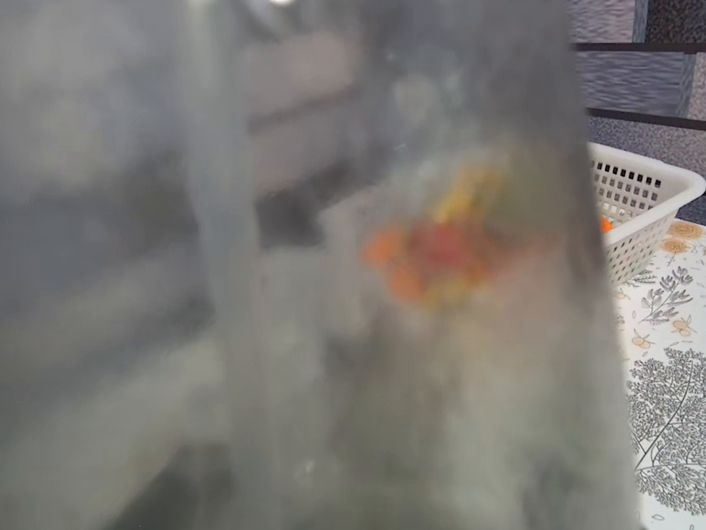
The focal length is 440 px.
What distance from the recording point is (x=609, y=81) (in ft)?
2.085

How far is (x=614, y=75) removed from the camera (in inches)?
24.70

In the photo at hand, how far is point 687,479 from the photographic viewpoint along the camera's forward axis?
0.323 m

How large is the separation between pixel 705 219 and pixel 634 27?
10.68 inches

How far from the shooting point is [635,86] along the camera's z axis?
0.611 m

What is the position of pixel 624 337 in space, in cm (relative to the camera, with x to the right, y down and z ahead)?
(26.7, 6.4, 43.6)

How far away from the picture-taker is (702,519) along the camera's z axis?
0.303 m

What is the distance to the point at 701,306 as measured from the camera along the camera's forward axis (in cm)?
44.8

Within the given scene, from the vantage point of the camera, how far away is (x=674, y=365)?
1.313ft

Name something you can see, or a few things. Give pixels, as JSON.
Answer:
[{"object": "open bottle", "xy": [201, 246]}]

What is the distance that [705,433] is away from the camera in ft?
1.137

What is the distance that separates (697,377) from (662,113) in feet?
1.253

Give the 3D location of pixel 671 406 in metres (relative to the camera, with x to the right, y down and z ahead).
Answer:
(0.262, 0.108, 0.369)
